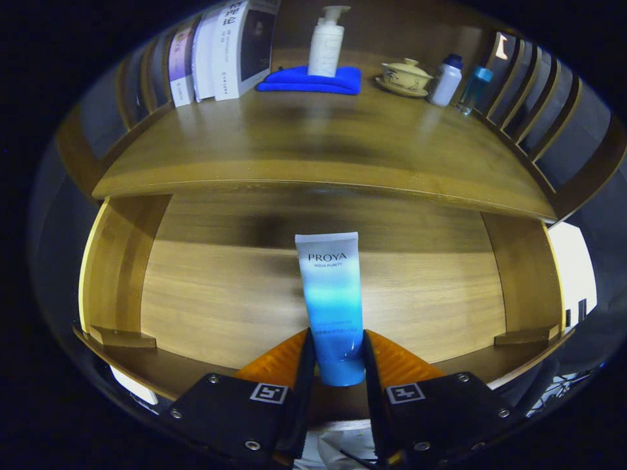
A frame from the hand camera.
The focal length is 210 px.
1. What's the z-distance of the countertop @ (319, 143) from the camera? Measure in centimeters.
14.9 centimeters
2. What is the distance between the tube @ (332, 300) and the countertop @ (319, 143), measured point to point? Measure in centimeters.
13.0 centimeters
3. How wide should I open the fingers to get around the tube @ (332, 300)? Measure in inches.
1.3 inches
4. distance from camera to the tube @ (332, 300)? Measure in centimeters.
11.8 centimeters
